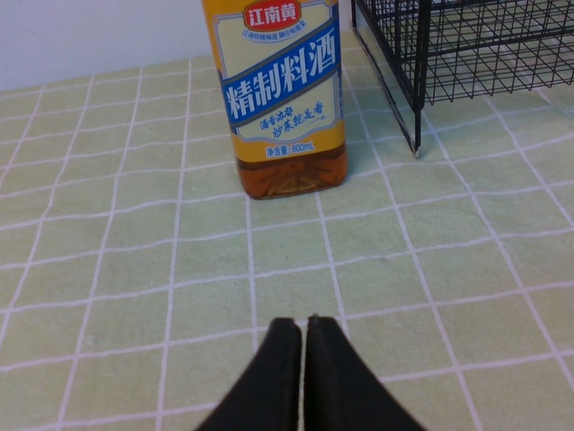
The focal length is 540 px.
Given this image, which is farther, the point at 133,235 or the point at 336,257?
the point at 133,235

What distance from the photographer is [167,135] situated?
44.5 centimetres

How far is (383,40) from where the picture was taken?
0.43 metres

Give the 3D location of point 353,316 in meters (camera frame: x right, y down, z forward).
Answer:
(0.035, 0.054, 0.286)

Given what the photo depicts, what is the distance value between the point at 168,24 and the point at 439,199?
0.33 metres

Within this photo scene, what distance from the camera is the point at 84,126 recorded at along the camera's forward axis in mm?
470

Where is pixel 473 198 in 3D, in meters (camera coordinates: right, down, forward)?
(0.119, -0.011, 0.344)

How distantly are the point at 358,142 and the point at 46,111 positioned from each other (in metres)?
0.29

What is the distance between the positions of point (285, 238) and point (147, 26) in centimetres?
29.9

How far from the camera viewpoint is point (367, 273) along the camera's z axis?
0.31 meters

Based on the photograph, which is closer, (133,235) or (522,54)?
(133,235)

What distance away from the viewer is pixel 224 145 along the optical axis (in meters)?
0.42

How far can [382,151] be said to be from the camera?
393 millimetres

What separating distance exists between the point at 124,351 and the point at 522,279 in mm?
217

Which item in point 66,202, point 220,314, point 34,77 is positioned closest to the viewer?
point 220,314

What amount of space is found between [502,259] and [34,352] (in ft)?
0.86

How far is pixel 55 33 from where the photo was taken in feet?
1.69

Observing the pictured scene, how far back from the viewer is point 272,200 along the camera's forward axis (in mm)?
366

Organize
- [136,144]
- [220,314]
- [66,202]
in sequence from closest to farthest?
[220,314], [66,202], [136,144]

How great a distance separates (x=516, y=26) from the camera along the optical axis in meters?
0.51

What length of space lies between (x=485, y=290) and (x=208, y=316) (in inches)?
5.94

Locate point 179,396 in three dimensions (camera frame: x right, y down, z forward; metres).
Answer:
(-0.053, 0.088, 0.263)

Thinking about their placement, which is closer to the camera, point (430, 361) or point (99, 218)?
point (430, 361)
